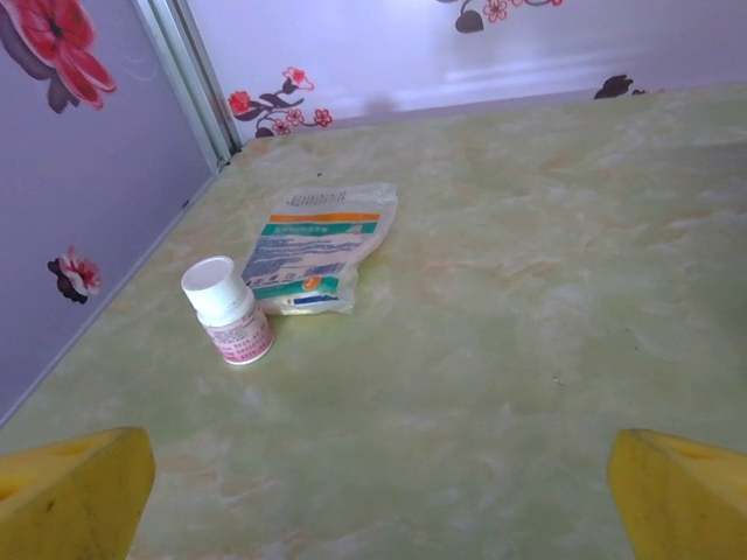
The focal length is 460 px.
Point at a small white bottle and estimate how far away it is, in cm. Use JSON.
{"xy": [229, 314], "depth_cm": 21.2}
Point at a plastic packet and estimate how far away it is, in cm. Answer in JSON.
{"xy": [320, 232], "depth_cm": 30.3}
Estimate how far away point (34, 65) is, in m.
0.33
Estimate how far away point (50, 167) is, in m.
0.34
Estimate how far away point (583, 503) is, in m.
0.15
